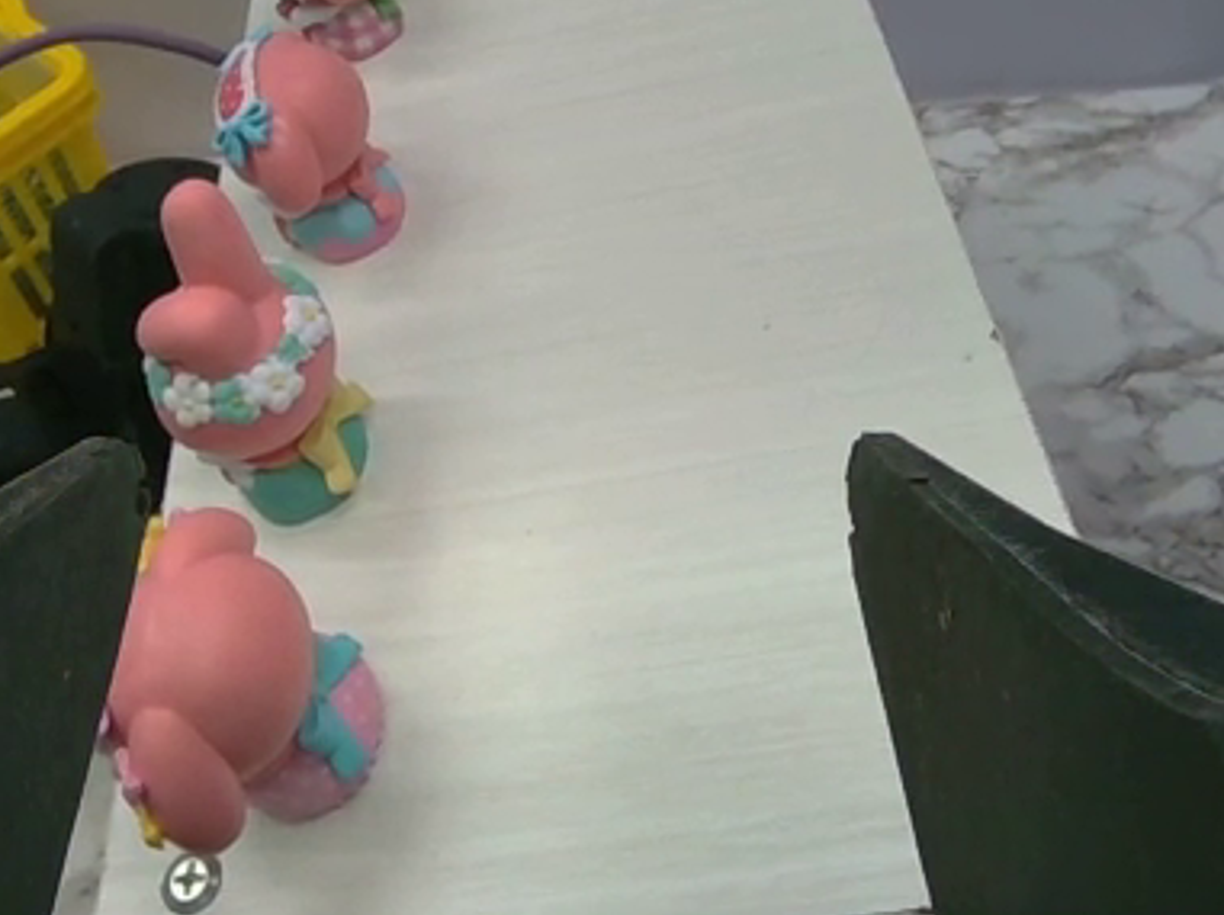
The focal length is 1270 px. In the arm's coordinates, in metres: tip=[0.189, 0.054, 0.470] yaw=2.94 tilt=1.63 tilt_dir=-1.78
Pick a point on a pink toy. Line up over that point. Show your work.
Pink toy: pixel (242, 711)
Where the gripper would land: (632, 825)
Gap right in the picture ≈ -0.058 m
Gap up in the picture ≈ 0.006 m
Picture right, in the arm's axes = (cos(yaw), sin(yaw)) = (cos(2.94), sin(2.94)) = (-0.980, 0.200)
Picture up, in the arm's axes = (-sin(yaw), cos(yaw)) = (-0.200, -0.980)
Move = gap right × picture right + gap up × picture up = -0.058 × (-0.980, 0.200) + 0.006 × (-0.200, -0.980) = (0.056, -0.017) m
Goal = tip + move = (0.189, 0.054) + (0.056, -0.017) = (0.245, 0.037) m
Distance to move = √(0.056² + (-0.017)²) = 0.059 m
Lined up before moving (within 0.02 m)? 0.059 ≥ 0.02, so no
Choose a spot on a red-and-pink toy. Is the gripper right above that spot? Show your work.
Red-and-pink toy: pixel (290, 101)
Where the gripper would land: (632, 825)
Gap right in the picture ≈ -0.068 m
Gap up in the picture ≈ 0.161 m
Picture right, in the arm's axes = (cos(yaw), sin(yaw)) = (cos(2.94), sin(2.94)) = (-0.980, 0.200)
Picture up, in the arm's axes = (-sin(yaw), cos(yaw)) = (-0.200, -0.980)
Move = gap right × picture right + gap up × picture up = -0.068 × (-0.980, 0.200) + 0.161 × (-0.200, -0.980) = (0.034, -0.171) m
Goal = tip + move = (0.189, 0.054) + (0.034, -0.171) = (0.223, -0.117) m
Distance to move = √(0.034² + (-0.171)²) = 0.174 m
Lined up (within 0.02 m)? 0.174 ≥ 0.02, so no
